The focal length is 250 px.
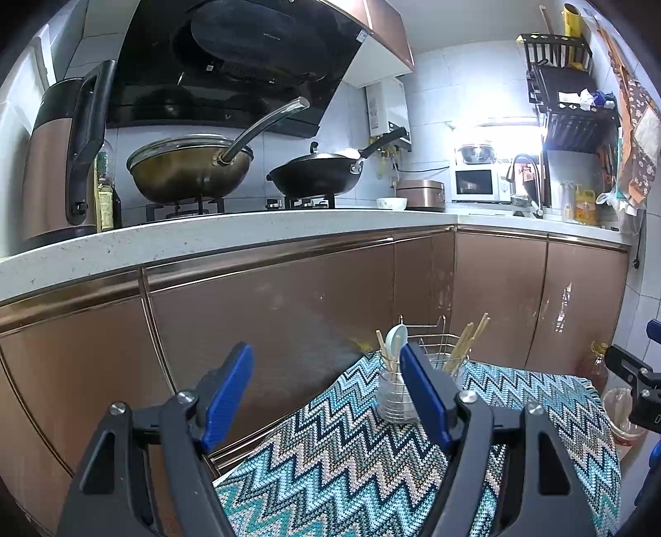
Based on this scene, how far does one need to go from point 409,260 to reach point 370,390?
40.0 centimetres

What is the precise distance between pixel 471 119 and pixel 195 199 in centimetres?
172.5

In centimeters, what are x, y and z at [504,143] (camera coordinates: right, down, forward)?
(114.3, -86.6, 116.5)

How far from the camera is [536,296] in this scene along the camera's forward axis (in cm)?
81.5

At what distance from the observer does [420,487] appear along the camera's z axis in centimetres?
23.1

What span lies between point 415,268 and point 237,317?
0.57 meters

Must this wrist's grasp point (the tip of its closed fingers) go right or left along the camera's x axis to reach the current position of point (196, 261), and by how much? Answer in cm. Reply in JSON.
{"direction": "left", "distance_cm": 16.5}

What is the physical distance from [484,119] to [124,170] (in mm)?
1940

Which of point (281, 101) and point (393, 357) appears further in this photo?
point (281, 101)

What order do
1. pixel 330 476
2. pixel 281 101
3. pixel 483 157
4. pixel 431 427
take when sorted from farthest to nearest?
1. pixel 483 157
2. pixel 281 101
3. pixel 330 476
4. pixel 431 427

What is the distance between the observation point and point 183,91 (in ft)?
1.81

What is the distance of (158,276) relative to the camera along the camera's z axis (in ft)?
0.84

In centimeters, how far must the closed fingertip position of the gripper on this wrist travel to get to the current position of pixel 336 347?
40.7

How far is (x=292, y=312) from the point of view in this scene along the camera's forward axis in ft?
1.39

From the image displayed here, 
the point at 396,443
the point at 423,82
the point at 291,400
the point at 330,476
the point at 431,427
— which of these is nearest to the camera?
the point at 431,427

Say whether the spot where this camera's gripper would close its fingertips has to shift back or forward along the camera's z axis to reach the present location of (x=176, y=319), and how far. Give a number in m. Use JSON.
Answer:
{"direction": "forward", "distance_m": 0.150}

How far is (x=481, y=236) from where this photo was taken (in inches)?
37.92

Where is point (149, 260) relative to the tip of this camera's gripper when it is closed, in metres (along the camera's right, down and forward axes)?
(-0.207, -0.056, 0.113)

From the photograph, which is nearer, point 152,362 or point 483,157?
point 152,362

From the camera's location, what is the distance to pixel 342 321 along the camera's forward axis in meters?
0.52

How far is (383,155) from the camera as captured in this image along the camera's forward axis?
1472mm

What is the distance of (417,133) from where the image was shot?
153.7cm

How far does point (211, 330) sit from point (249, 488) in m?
0.23

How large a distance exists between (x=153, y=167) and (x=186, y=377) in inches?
16.25

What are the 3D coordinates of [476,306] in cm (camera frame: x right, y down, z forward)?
(70.5, 13.3, 103.8)

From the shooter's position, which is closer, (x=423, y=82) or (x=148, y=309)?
(x=148, y=309)

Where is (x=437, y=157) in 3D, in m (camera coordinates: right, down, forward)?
(0.768, -0.839, 1.494)
